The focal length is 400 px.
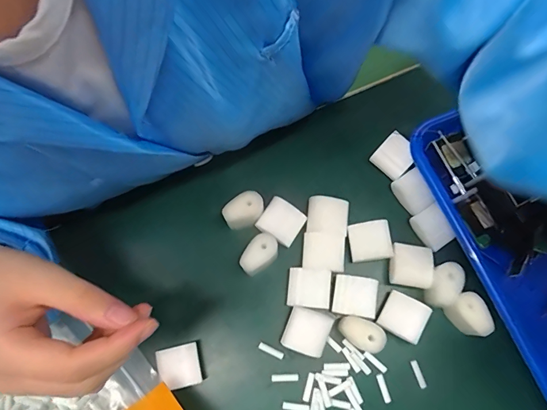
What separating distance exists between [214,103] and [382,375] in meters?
0.257

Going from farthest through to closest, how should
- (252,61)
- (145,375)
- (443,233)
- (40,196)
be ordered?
(443,233), (145,375), (40,196), (252,61)

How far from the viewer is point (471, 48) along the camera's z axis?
0.709ft

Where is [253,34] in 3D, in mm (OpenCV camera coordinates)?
(-10, -90, 214)

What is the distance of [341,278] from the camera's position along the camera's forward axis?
0.340m

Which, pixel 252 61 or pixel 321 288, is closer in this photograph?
pixel 252 61

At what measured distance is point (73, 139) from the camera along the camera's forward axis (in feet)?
0.682

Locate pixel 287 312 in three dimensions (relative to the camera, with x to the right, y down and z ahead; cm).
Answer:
(1.3, 9.5, 34.5)

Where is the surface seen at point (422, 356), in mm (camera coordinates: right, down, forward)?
(127, 130, 331)

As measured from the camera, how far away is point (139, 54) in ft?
0.608

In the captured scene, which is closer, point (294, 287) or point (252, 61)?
point (252, 61)

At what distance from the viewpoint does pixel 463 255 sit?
0.335m

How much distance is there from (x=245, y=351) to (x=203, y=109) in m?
0.208

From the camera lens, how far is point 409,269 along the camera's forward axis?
0.343m

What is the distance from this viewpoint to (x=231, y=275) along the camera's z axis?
0.360 meters

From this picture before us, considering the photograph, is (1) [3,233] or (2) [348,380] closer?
(1) [3,233]

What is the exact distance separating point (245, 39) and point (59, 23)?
3.48 inches

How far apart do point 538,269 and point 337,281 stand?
181 mm

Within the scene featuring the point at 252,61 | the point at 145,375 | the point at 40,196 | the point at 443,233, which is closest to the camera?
the point at 252,61

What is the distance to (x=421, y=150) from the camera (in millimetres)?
358

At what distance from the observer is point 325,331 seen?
32.2cm

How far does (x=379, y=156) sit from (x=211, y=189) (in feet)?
0.528

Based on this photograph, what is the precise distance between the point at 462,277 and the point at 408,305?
0.050m
